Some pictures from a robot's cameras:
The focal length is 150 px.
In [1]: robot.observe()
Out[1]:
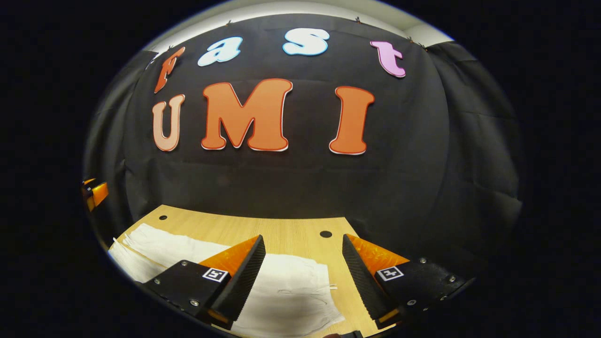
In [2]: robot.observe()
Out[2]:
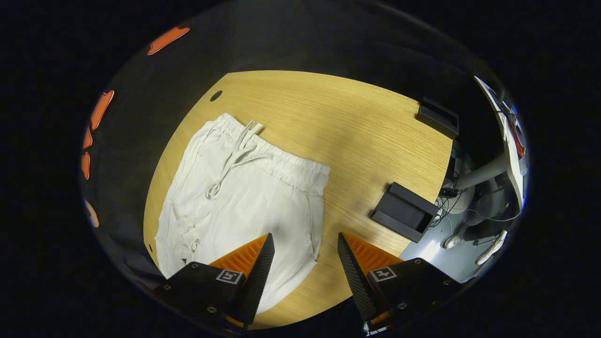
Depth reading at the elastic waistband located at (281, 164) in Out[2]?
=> It's roughly 0.201 m from the lens.
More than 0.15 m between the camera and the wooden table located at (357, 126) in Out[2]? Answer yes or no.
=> yes
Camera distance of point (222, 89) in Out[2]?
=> 0.375 m or so.
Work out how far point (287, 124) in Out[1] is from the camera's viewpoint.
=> I'd say 0.479 m.
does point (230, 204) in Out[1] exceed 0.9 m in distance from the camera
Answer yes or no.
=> no
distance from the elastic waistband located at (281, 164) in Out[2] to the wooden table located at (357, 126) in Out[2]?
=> Looks like 0.126 m.
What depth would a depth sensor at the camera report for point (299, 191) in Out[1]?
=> Looks like 0.591 m.
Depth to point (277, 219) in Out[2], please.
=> Point (277, 219) in Out[2] sits about 0.173 m away.
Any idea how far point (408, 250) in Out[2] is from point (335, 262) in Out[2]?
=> approx 0.094 m
